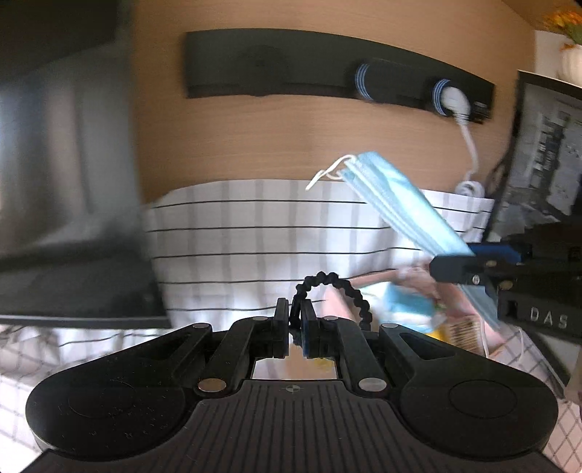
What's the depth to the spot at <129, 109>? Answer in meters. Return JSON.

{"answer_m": 0.169}

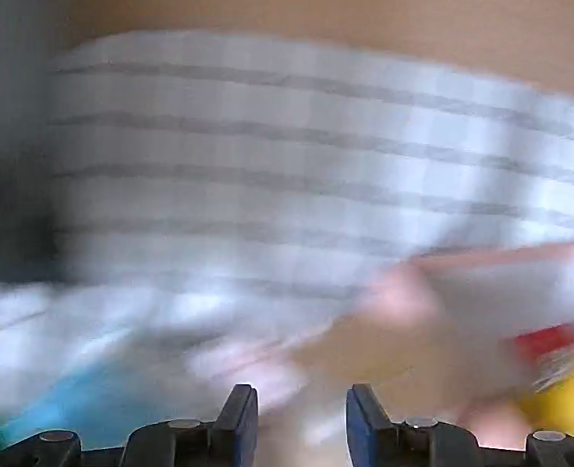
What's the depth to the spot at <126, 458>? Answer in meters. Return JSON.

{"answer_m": 0.085}

